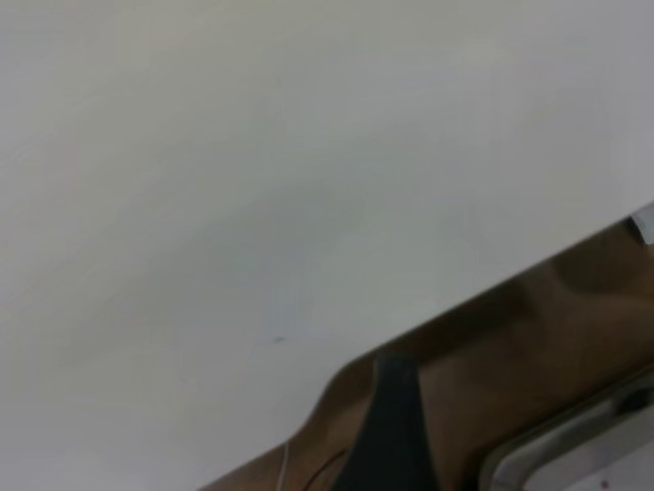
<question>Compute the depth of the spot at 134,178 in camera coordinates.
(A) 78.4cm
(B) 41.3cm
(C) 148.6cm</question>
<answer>(B) 41.3cm</answer>
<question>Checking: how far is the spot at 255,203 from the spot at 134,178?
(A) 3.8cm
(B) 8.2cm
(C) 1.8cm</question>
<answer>(B) 8.2cm</answer>
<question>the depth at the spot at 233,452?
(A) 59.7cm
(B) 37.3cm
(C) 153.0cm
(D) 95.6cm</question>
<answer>(B) 37.3cm</answer>
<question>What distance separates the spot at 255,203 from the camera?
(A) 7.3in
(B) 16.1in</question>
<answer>(B) 16.1in</answer>
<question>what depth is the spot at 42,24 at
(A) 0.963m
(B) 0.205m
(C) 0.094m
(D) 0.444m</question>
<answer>(D) 0.444m</answer>
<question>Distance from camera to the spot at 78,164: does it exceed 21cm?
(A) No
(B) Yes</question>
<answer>(B) Yes</answer>
